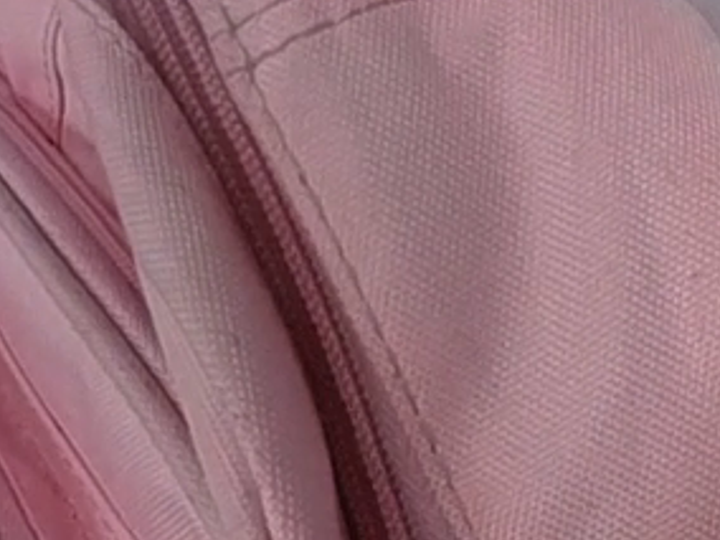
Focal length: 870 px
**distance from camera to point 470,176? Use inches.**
3.8

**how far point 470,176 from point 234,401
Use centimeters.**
3.6

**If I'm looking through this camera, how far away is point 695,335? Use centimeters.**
8.9

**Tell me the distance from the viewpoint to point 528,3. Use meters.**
0.100

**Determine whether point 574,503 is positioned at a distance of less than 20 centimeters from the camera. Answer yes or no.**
Yes.

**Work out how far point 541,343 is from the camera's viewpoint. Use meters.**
0.093

